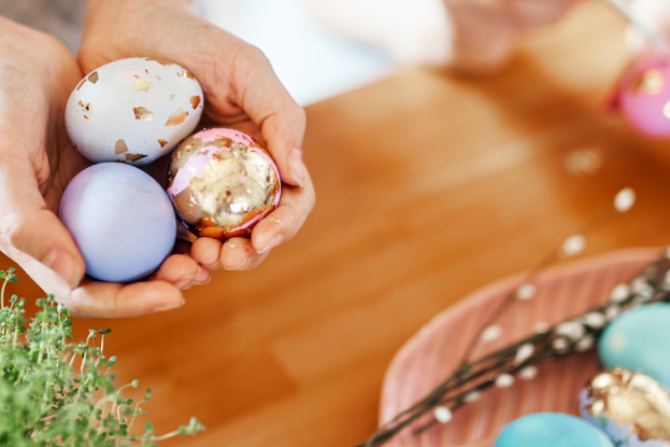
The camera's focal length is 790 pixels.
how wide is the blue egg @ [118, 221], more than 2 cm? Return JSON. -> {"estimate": true}
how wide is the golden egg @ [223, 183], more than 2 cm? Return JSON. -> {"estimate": true}
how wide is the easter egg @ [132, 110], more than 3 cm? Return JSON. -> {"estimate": true}
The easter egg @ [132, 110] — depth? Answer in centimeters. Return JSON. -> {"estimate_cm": 31.9}
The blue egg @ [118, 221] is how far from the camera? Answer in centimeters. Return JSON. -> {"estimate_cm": 29.0}
